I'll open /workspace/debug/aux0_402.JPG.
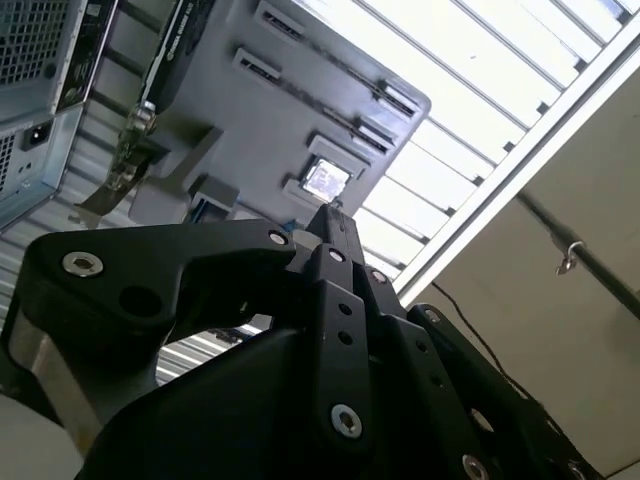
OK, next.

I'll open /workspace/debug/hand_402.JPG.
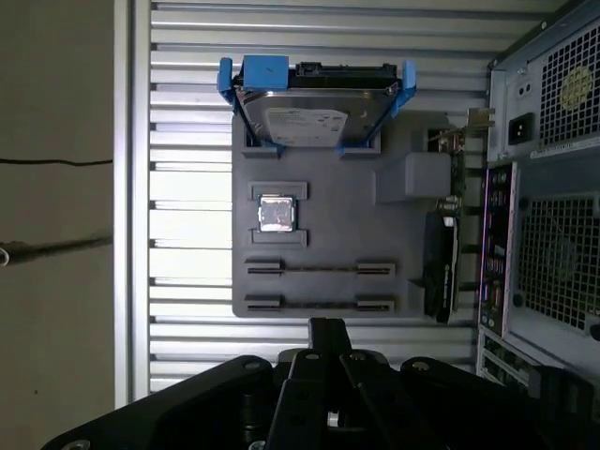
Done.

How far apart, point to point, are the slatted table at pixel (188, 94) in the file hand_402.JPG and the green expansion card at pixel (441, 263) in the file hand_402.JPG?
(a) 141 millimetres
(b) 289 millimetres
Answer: (b) 289 millimetres
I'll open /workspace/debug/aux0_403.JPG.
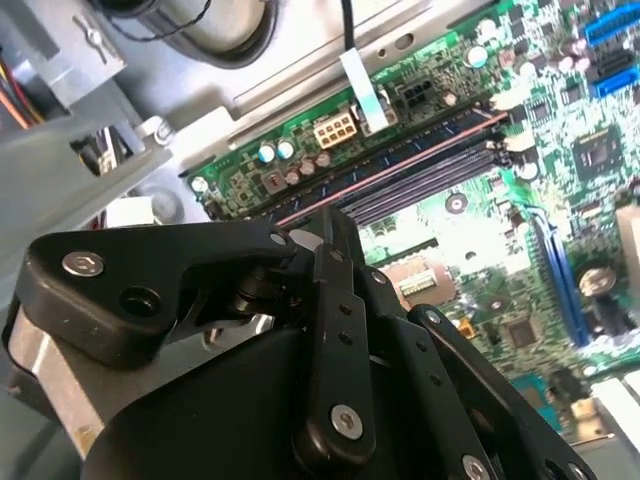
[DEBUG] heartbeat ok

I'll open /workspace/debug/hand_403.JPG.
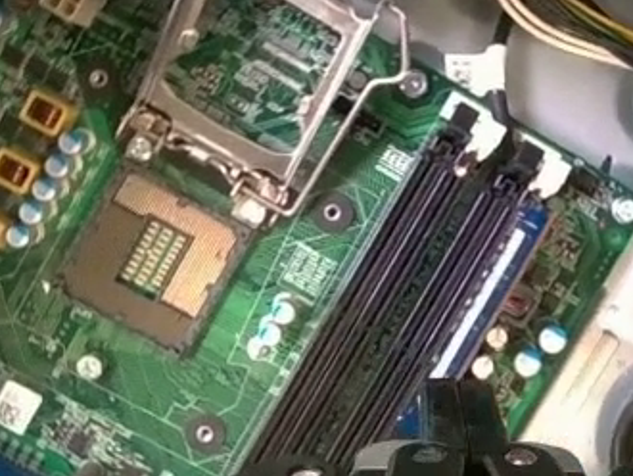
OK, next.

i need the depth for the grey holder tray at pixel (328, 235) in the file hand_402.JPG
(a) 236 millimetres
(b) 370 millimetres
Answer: (b) 370 millimetres
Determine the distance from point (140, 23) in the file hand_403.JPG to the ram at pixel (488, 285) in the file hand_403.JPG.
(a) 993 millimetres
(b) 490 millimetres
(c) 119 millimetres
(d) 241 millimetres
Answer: (c) 119 millimetres
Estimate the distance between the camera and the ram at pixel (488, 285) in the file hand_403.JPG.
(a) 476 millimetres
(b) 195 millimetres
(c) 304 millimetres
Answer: (b) 195 millimetres
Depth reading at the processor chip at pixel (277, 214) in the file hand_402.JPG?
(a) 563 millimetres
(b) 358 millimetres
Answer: (b) 358 millimetres
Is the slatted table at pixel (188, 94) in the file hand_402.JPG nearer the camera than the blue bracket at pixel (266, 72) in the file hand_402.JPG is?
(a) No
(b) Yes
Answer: (a) No
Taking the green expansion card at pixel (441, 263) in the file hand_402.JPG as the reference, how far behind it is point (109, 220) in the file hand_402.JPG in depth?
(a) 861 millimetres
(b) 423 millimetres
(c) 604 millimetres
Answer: (a) 861 millimetres
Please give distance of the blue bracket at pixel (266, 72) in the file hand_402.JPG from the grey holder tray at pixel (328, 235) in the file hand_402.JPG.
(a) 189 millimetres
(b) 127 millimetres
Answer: (a) 189 millimetres
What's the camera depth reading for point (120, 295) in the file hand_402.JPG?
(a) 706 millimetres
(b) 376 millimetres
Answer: (b) 376 millimetres
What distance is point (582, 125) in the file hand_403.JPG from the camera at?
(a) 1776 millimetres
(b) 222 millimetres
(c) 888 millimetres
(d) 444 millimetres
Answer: (b) 222 millimetres
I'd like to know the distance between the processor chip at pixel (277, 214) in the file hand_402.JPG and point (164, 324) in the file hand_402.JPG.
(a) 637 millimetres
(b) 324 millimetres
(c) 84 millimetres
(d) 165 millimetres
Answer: (d) 165 millimetres
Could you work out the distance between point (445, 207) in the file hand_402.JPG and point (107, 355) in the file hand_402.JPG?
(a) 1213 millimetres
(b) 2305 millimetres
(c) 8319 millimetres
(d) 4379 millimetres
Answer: (a) 1213 millimetres
